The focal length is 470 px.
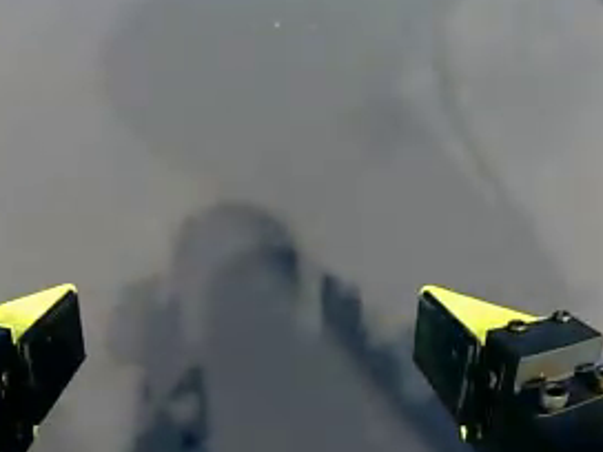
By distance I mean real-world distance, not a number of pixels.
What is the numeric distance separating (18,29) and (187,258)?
19.4 centimetres

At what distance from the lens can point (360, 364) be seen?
0.814ft

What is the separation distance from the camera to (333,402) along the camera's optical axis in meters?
0.244

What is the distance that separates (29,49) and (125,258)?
0.503 feet

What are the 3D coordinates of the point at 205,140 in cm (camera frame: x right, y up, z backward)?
(-5.4, 4.7, -25.7)

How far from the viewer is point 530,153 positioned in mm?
274

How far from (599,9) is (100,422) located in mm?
455

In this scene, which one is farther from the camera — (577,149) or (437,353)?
(577,149)

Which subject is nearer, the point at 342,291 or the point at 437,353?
the point at 437,353

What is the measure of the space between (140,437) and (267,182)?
6.33 inches

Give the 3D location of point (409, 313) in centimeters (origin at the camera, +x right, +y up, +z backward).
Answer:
(5.9, -5.0, -25.4)

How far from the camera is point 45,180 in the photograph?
244 millimetres

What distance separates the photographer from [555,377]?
0.072 meters

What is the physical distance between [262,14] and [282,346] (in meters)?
0.199

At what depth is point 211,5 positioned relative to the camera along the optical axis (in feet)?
0.880

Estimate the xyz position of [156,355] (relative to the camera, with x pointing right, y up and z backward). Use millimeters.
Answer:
(-75, -73, -239)

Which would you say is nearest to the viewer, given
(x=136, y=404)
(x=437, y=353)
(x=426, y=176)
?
(x=437, y=353)

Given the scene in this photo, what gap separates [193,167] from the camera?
0.254 m

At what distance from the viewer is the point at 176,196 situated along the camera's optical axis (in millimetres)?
251

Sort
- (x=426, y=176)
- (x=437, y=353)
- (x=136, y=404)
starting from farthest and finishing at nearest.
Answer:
(x=426, y=176), (x=136, y=404), (x=437, y=353)

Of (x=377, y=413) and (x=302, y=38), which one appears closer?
(x=377, y=413)

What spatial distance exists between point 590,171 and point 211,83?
25.9 cm

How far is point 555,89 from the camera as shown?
283mm
